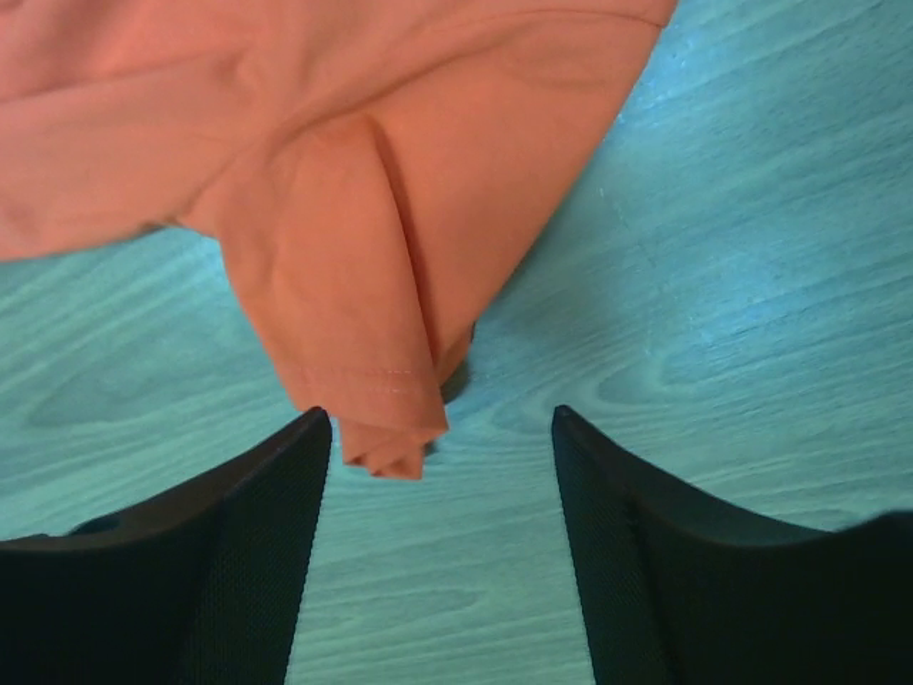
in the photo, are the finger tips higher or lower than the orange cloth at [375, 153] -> Lower.
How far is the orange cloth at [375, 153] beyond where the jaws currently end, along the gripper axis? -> 8.7 centimeters.
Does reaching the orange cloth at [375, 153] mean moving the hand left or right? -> Left.
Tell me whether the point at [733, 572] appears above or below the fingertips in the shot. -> Below.
